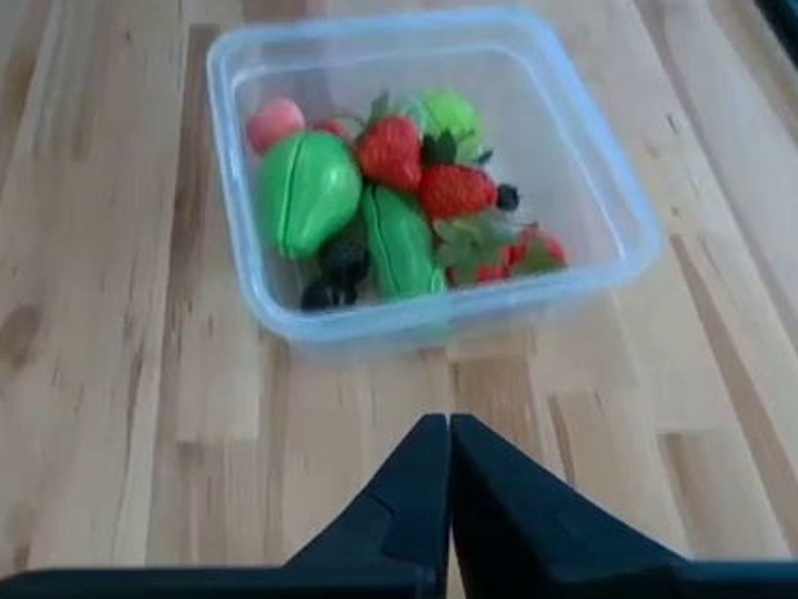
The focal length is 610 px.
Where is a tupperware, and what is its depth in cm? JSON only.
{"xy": [483, 53], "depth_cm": 32.4}
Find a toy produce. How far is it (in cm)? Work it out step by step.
Position in the image: (306, 192)
Edge pixels: (309, 132), (309, 256)
Apparent span = 256 - 132 = 124 px
Actual span ~ 5.9 cm
Depth = focal length * actual span / apparent span = 610 * 5.9 / 124 = 29.0 cm
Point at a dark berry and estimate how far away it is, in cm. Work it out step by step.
Position in the image: (329, 293)
Edge pixels: (303, 293), (355, 293)
Apparent span = 355 - 303 = 52 px
Actual span ~ 2.5 cm
Depth = focal length * actual span / apparent span = 610 * 2.5 / 52 = 29.3 cm
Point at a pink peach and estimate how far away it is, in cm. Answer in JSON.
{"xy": [278, 119], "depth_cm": 30.0}
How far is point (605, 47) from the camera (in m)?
0.415
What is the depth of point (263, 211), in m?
0.285
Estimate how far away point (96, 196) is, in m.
0.319
